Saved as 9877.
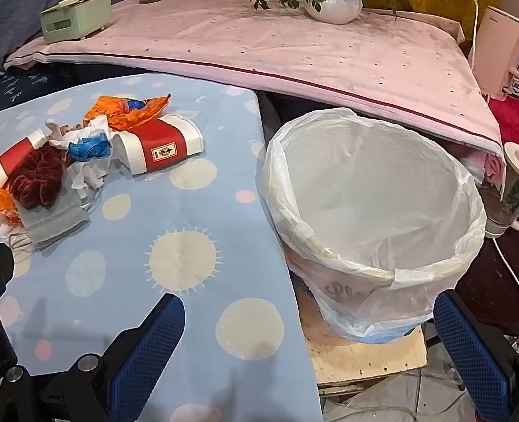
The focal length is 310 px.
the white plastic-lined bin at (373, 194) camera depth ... 44.9 cm
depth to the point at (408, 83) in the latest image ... 44.6 cm
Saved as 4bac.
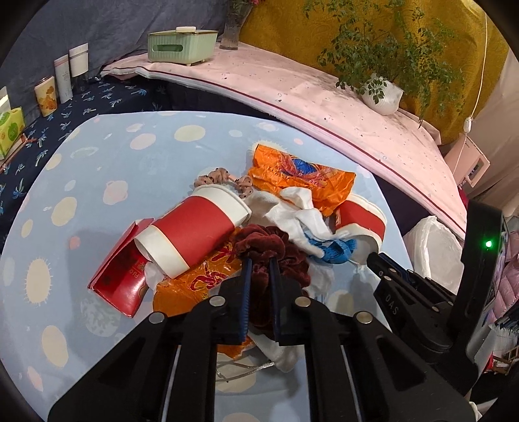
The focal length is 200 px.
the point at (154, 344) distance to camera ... 4.9 cm
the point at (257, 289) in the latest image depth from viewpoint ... 10.8 cm
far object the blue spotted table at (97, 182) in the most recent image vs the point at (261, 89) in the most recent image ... the point at (261, 89) in the most recent image
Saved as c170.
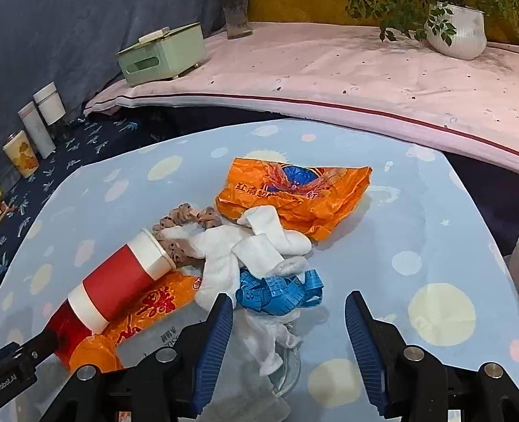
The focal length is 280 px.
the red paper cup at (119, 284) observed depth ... 17.7 cm
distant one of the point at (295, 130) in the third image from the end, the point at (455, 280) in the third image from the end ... the point at (295, 130) in the third image from the end
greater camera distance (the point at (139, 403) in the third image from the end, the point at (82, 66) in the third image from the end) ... the point at (82, 66) in the third image from the end
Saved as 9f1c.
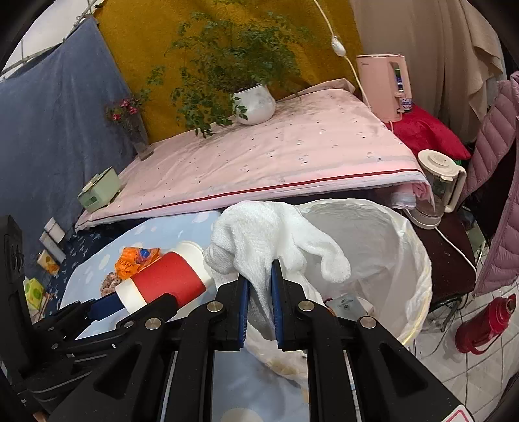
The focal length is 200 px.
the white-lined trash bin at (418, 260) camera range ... 17.5 cm
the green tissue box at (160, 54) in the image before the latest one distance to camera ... 52.5 cm
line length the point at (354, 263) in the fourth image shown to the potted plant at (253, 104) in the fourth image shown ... 57.2 cm
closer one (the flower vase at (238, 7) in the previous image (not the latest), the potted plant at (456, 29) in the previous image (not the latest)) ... the potted plant
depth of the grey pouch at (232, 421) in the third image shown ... 12.8 cm
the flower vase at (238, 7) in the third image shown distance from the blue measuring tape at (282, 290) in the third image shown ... 107.1 cm
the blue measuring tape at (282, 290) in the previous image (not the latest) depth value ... 14.1 cm
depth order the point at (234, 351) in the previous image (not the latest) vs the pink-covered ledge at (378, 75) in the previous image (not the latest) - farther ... the pink-covered ledge at (378, 75) in the previous image (not the latest)
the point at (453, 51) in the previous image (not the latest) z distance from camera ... 45.7 cm
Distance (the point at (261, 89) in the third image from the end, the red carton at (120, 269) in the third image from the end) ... 41.4 cm
